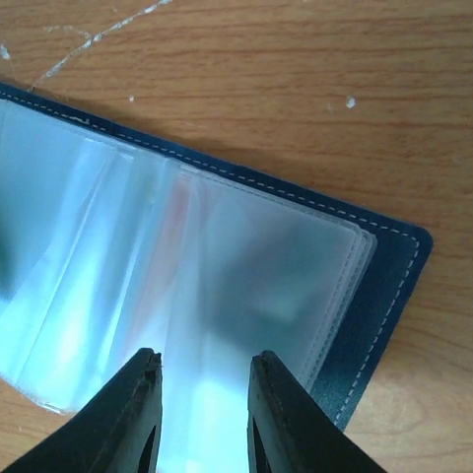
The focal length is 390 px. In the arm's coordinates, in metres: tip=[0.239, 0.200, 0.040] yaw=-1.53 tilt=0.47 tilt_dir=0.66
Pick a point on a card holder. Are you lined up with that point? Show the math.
Card holder: at (119, 240)
Spot straight below the gripper: (232, 332)
Error right in the picture ~ -0.037 m
Error up in the picture ~ 0.028 m
Picture right, in the arm's axes = (cos(yaw), sin(yaw)) = (cos(-1.53), sin(-1.53)) = (0.041, -0.999)
Picture up, in the arm's axes = (-sin(yaw), cos(yaw)) = (0.999, 0.041)
Move = error right * picture right + error up * picture up = -0.037 * (0.041, -0.999) + 0.028 * (0.999, 0.041) = (0.026, 0.038) m
Target = tip + move = (0.239, 0.200) + (0.026, 0.038) = (0.265, 0.238) m
Length of the move = sqrt(0.026**2 + 0.038**2) = 0.046 m
Lined up (within 0.02 m)? 0.046 >= 0.02, so no
